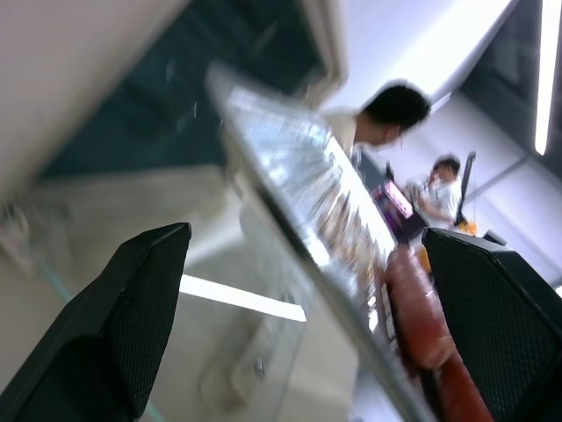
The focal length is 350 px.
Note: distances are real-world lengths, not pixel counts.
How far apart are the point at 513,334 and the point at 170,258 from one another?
7.5 cm

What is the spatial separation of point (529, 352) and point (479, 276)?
0.060ft

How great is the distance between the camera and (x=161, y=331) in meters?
0.08

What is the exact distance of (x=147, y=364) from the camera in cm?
7.1

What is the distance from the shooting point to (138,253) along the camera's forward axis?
72mm

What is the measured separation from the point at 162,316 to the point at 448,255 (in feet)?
0.24

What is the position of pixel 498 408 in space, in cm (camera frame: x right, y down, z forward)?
(4.3, 3.9, 6.7)

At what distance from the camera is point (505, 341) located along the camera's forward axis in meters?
0.07

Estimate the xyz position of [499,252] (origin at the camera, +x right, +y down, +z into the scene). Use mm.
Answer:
(48, 9, 76)

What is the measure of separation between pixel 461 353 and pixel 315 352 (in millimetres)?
230

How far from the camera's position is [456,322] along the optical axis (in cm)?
8.2

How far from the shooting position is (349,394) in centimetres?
29.1

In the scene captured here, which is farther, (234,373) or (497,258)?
(234,373)

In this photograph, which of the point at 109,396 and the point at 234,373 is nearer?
the point at 109,396

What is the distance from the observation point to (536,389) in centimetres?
5.9

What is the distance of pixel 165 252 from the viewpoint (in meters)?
0.08

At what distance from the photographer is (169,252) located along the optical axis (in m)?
0.08

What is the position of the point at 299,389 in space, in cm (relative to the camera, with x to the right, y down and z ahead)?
(1.4, 12.8, 24.8)
